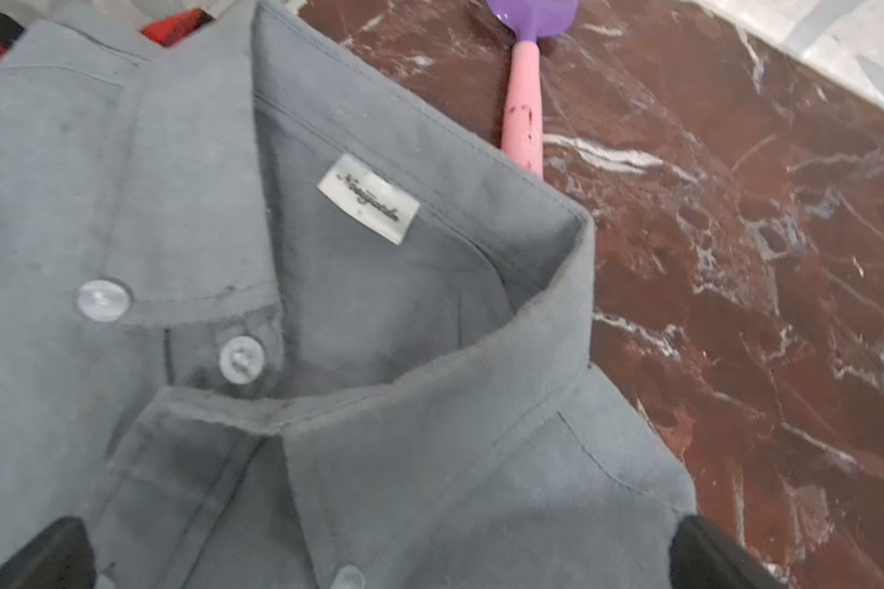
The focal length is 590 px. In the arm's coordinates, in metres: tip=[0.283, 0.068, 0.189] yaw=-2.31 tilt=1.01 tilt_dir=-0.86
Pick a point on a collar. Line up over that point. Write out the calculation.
Collar: at (422, 430)
Going straight down, the gripper lands at: (335, 569)
Offset right in the picture: about 0.020 m
Offset up in the picture: about 0.029 m
Picture right, in the arm's axes = (cos(yaw), sin(yaw)) = (cos(-2.31), sin(-2.31)) = (-0.674, -0.739)
Picture up, in the arm's axes = (-sin(yaw), cos(yaw)) = (0.739, -0.674)
Move = offset right * picture right + offset up * picture up = 0.020 * (-0.674, -0.739) + 0.029 * (0.739, -0.674) = (0.008, -0.034) m
Goal = tip + move = (0.283, 0.068) + (0.008, -0.034) = (0.291, 0.034) m
Distance to move = sqrt(0.008^2 + (-0.034)^2) = 0.035 m
Lined up before the move (within 0.02 m)? 0.035 >= 0.02, so no
